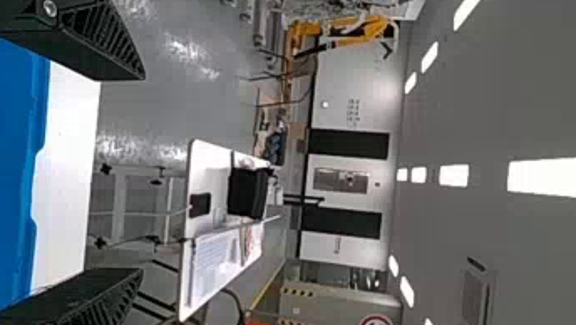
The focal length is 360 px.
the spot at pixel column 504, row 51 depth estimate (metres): 3.81
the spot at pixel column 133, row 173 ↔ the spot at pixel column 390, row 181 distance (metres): 8.54
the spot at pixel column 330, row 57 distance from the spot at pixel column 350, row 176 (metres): 3.06
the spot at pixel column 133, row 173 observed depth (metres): 1.28
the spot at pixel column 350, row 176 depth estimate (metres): 9.32
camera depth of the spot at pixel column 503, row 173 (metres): 3.57
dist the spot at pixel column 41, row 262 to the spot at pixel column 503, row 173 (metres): 3.91
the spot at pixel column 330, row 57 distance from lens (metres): 9.32
